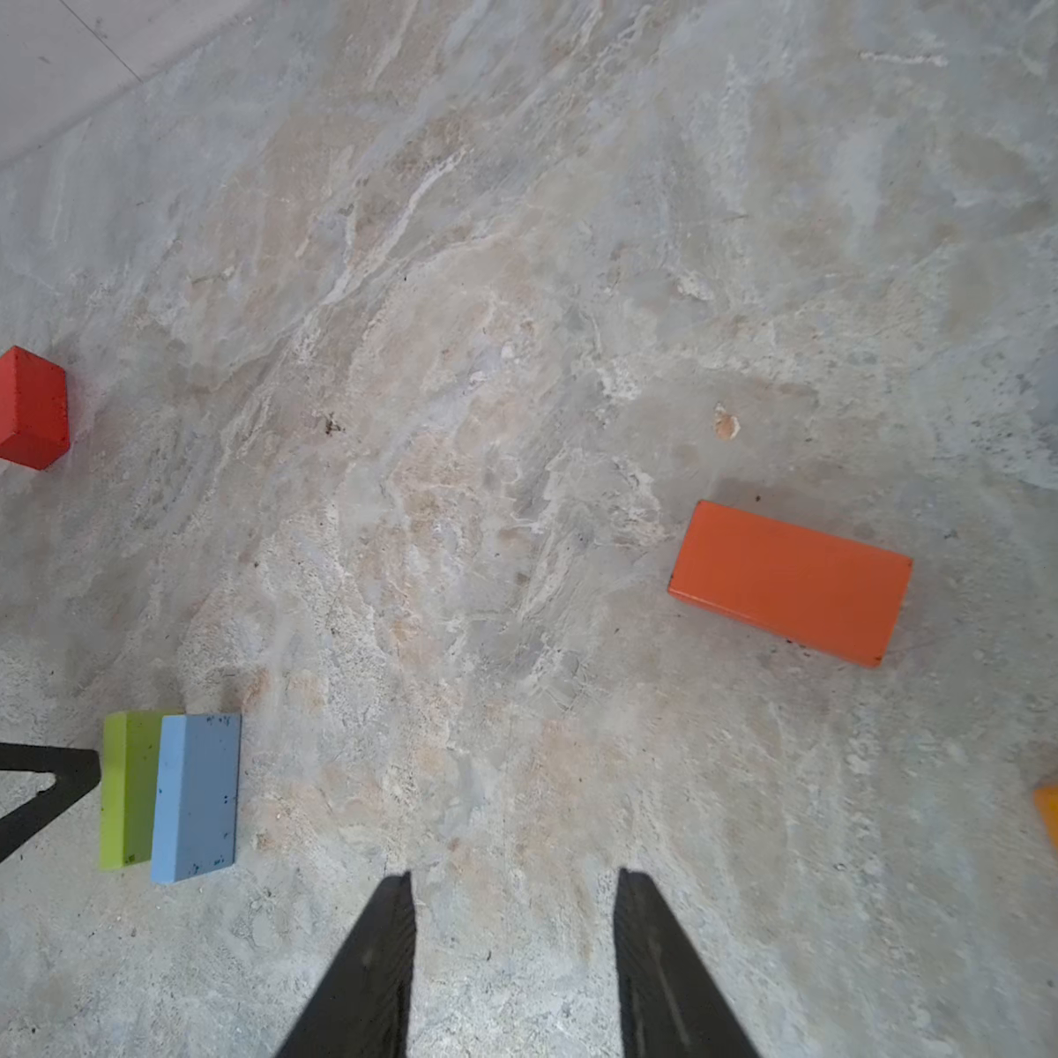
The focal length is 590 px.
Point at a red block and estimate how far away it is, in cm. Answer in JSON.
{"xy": [28, 438], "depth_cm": 35.0}
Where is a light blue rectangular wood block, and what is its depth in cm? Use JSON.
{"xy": [199, 740], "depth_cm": 24.9}
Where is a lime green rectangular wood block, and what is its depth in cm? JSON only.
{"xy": [128, 729], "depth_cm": 25.8}
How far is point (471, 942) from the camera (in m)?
0.207
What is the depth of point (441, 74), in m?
0.289
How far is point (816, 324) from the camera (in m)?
0.195
